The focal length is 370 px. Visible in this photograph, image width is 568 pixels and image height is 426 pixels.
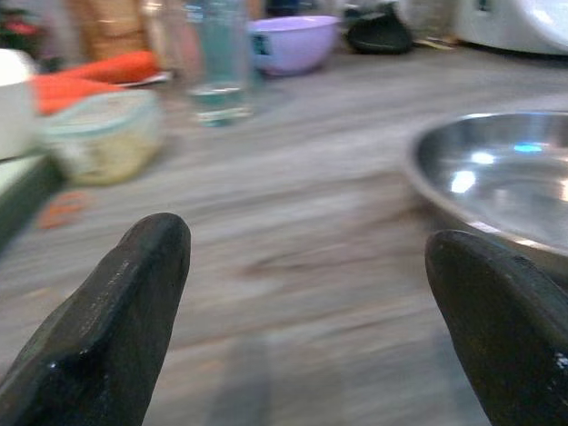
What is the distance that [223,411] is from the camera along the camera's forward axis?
114mm

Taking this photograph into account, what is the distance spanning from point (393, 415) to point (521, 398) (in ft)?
0.166

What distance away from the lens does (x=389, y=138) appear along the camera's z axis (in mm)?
270

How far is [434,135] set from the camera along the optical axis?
0.660 ft

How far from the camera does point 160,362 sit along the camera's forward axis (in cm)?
7.9

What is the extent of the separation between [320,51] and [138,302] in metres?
0.468

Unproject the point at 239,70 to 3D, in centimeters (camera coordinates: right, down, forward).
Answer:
(-4.1, -13.1, 33.7)

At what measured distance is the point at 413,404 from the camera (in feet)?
0.360

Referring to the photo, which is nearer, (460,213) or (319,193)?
(460,213)

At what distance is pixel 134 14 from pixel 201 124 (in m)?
0.307

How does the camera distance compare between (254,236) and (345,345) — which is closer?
(345,345)

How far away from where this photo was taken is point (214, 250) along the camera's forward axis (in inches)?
7.13

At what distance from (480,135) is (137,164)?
0.219 m

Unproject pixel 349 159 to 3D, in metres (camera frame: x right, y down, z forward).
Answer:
(0.044, -0.036, 0.248)

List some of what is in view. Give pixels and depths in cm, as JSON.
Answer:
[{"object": "bowl", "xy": [501, 177], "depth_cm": 19.3}]

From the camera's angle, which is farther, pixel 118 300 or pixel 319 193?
pixel 319 193

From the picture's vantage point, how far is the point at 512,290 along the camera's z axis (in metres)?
0.069

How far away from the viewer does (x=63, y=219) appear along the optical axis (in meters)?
0.219
